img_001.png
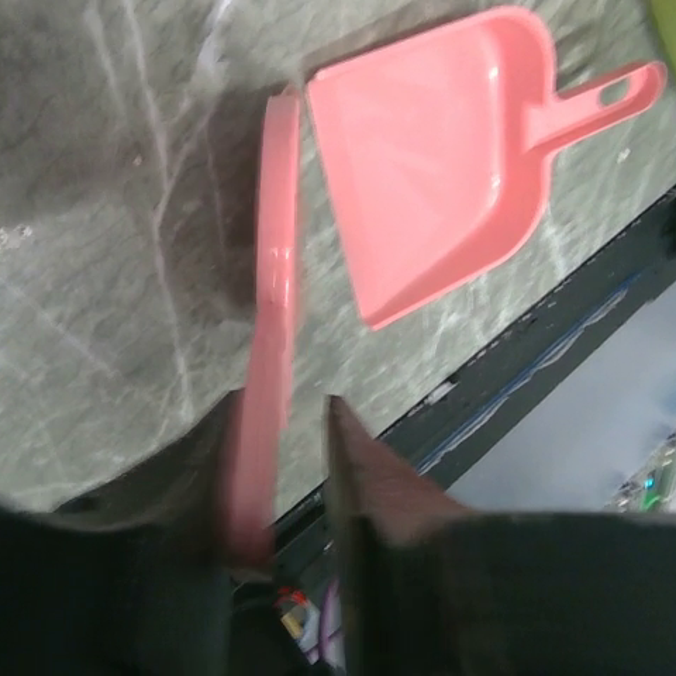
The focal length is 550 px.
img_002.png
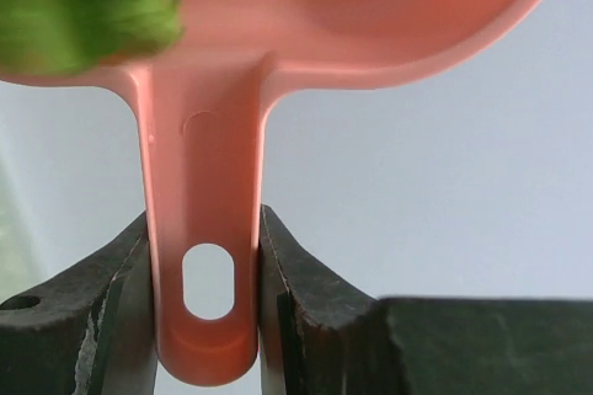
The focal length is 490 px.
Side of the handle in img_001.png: right.
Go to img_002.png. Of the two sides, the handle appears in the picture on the left.
